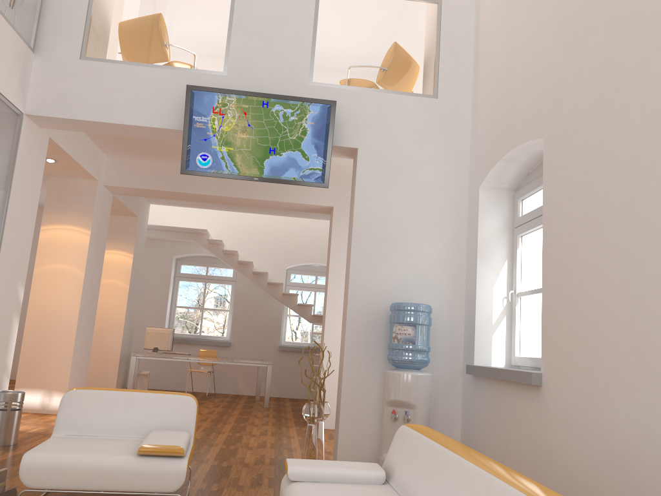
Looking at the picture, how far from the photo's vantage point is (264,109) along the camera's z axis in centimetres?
533

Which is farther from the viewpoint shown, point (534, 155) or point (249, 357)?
point (249, 357)

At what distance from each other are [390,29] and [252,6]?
4.64 ft

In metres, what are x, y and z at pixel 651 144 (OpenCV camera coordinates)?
(1.58, -0.51, 2.81)

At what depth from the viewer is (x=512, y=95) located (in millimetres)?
4683

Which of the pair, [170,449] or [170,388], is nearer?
[170,449]

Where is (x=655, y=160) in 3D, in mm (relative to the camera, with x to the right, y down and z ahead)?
(1572, -423, 2768)

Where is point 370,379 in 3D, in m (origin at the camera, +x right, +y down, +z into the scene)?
(0.37, 1.20, 5.24)

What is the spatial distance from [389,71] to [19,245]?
3991 millimetres

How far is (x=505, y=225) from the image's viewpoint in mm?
5281

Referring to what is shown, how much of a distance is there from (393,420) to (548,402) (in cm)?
152

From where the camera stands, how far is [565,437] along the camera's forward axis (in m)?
3.38

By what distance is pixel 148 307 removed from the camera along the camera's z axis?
11387mm

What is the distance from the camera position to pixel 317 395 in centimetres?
787

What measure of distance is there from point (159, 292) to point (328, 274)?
4985 millimetres

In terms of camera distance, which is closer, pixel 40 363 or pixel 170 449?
pixel 170 449

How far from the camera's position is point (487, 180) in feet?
17.1

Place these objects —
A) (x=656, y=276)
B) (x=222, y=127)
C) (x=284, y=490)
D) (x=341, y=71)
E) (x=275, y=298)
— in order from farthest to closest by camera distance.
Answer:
(x=275, y=298) > (x=341, y=71) > (x=222, y=127) > (x=284, y=490) > (x=656, y=276)

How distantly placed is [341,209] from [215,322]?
21.7ft

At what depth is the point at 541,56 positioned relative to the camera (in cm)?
420

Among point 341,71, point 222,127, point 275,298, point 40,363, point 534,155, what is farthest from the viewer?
point 275,298

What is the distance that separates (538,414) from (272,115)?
3398mm

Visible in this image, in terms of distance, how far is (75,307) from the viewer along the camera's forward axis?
23.8 ft
